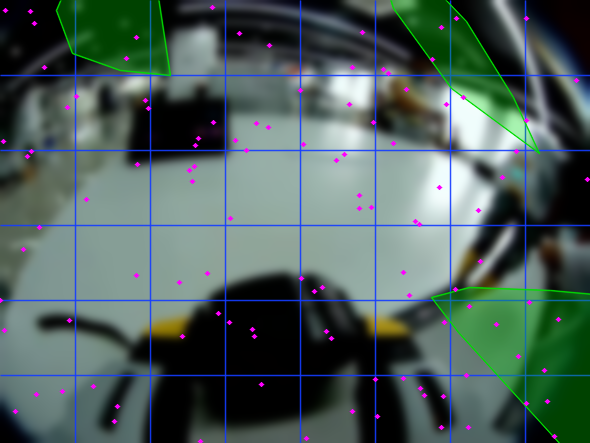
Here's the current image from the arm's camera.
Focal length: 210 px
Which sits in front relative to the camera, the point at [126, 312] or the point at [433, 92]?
point at [126, 312]

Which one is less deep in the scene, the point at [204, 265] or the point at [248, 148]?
point at [204, 265]

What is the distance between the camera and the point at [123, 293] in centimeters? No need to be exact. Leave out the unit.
13

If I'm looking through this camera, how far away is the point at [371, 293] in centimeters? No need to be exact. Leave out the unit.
19

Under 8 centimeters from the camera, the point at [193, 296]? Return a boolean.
false

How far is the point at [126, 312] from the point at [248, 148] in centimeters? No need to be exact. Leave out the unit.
42

